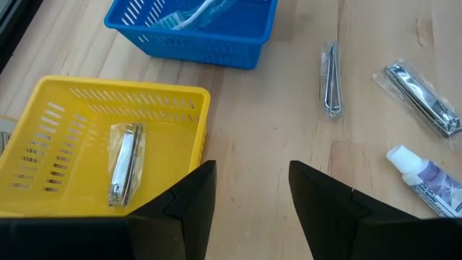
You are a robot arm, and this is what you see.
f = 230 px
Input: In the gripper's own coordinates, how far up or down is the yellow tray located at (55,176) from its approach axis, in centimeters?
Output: down 5.5
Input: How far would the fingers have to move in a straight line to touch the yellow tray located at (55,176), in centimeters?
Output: 20.2
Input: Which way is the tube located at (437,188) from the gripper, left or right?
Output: right
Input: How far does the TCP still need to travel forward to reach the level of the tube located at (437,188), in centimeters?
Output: 5.1
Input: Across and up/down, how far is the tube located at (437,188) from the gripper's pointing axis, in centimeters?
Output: right 14.1, down 4.2
